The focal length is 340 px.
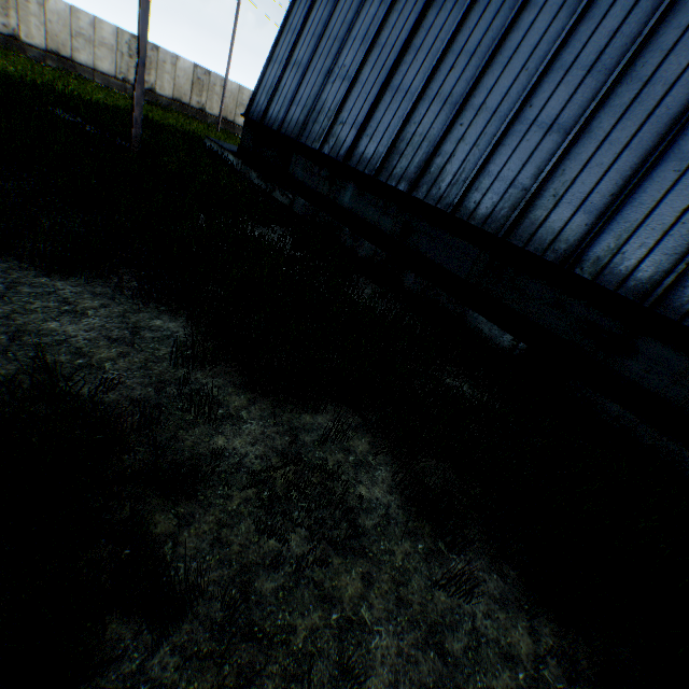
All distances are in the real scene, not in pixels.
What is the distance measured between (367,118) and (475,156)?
398 cm

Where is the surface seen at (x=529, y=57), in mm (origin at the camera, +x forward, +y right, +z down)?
(7531, 4036, -6272)

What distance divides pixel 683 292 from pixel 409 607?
254 inches

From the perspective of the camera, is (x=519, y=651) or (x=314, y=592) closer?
(x=314, y=592)

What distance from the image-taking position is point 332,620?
229cm

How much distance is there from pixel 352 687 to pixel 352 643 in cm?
21

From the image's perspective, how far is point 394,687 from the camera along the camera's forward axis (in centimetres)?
212

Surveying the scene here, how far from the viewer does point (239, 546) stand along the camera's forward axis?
2.47 meters

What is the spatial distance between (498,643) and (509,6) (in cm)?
1166

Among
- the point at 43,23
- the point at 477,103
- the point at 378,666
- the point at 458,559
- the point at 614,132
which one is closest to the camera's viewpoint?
the point at 378,666

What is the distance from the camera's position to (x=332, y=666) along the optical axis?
2.09 m

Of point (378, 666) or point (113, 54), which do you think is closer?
point (378, 666)

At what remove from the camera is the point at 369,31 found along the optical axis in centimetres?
1070

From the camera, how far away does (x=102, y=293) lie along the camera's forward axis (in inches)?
173

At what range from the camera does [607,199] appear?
20.8ft

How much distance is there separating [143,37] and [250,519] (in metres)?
11.7

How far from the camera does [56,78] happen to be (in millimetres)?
16469

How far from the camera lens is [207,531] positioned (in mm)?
2477

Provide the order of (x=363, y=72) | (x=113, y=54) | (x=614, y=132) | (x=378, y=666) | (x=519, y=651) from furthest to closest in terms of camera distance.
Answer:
(x=113, y=54) → (x=363, y=72) → (x=614, y=132) → (x=519, y=651) → (x=378, y=666)

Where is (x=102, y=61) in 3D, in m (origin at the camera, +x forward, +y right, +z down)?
(23.17, -16.26, -19.01)

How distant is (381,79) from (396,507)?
1166 cm

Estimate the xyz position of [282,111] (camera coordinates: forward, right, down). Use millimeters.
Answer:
(13148, -2363, -8896)

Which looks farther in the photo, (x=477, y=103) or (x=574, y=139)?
(x=477, y=103)
